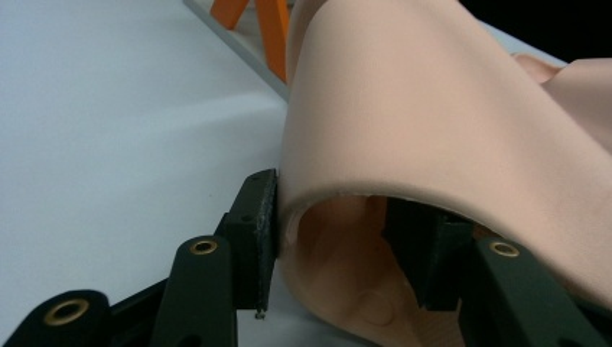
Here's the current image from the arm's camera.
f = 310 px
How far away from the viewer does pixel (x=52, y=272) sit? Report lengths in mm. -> 125
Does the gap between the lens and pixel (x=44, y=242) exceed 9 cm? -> yep
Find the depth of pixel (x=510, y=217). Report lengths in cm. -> 7.4
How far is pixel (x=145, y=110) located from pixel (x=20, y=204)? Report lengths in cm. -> 8.7
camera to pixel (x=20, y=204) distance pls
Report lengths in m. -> 0.143
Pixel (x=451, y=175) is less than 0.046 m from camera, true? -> nope
